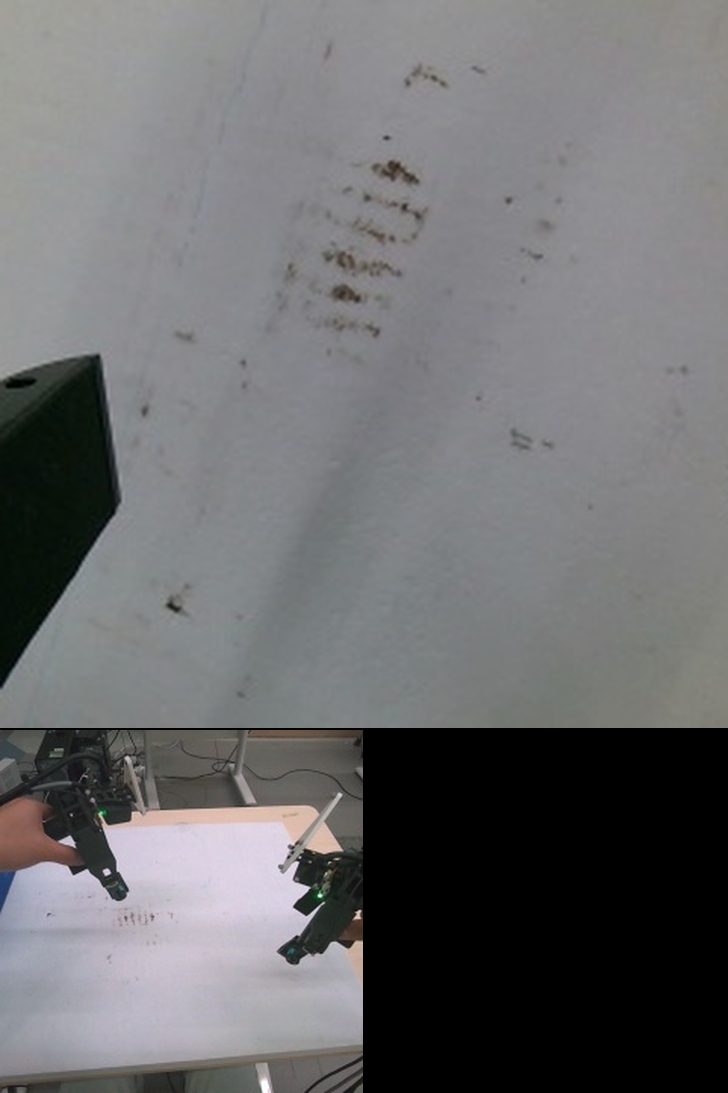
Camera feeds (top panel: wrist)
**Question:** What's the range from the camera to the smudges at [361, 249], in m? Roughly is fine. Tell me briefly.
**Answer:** Measured from the camera, the smudges at [361, 249] is 0.23 m away.

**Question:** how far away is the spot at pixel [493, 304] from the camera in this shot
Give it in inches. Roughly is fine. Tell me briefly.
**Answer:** Measured from the camera, the spot at pixel [493, 304] is 9 in away.

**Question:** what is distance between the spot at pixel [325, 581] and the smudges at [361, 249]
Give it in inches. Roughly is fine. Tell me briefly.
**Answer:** Going straight from the spot at pixel [325, 581] to the smudges at [361, 249] covers 5 in.

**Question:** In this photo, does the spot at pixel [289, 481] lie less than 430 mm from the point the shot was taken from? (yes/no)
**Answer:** Yes

